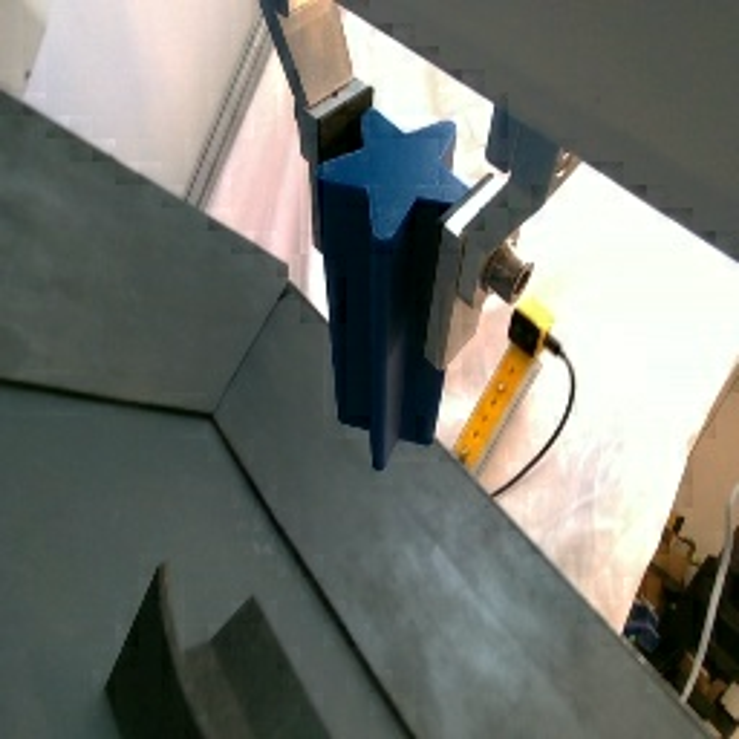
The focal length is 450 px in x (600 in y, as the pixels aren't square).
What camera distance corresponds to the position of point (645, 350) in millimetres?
520

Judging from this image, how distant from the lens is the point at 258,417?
587mm

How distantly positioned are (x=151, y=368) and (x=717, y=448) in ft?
15.865

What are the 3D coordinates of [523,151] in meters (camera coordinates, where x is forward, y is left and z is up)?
(0.092, -0.033, 0.034)

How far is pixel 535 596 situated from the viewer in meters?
0.463

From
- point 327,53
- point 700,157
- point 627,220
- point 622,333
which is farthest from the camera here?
point 627,220

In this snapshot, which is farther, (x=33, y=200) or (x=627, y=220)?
(x=627, y=220)

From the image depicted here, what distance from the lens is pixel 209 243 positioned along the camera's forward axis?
606mm

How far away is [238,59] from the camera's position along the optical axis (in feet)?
3.266

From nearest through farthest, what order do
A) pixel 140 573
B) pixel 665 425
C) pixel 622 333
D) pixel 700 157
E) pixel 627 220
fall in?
pixel 700 157, pixel 140 573, pixel 665 425, pixel 622 333, pixel 627 220

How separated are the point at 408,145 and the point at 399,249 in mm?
31

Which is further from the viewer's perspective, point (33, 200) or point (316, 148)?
point (33, 200)

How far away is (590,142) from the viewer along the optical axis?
69 millimetres

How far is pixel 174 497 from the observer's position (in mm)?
444

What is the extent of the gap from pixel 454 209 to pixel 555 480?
0.510m

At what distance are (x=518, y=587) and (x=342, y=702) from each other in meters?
0.202

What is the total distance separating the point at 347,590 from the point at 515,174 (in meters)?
0.425

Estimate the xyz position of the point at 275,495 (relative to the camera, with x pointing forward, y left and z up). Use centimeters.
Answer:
(52.6, 9.9, -10.7)

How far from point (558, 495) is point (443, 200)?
0.493 metres

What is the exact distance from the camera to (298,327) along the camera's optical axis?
674 millimetres

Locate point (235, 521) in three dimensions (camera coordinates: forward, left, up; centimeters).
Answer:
(47.7, 13.3, -11.8)

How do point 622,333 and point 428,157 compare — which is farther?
point 622,333

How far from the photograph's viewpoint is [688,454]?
1.487 feet
